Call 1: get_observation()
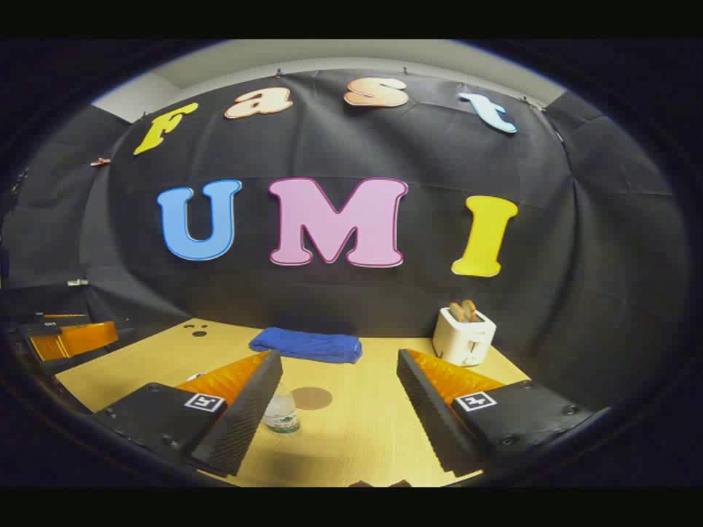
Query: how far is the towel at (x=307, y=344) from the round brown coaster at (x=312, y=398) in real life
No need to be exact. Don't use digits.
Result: Twenty-six centimetres
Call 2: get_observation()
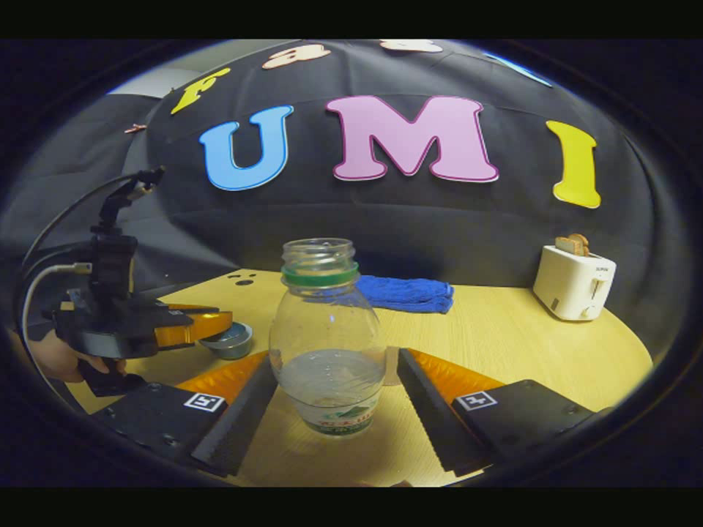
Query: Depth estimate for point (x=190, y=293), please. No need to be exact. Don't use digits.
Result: Fifty-six centimetres
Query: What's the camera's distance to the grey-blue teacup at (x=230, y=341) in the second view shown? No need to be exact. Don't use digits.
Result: Twenty-four centimetres
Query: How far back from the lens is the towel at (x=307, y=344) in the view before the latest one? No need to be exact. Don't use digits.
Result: Sixty-seven centimetres
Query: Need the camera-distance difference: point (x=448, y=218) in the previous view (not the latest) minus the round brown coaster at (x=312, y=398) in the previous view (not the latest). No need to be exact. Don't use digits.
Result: Sixteen centimetres
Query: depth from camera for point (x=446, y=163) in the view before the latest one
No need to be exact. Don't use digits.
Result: Fifty-three centimetres
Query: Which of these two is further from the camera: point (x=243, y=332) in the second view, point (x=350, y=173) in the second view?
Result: Point (x=350, y=173) in the second view
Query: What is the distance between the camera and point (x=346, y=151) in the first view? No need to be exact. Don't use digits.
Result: Fifty-three centimetres
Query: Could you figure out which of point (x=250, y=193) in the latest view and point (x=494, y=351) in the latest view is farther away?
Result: Point (x=250, y=193) in the latest view
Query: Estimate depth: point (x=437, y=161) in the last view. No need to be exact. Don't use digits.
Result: Forty-three centimetres
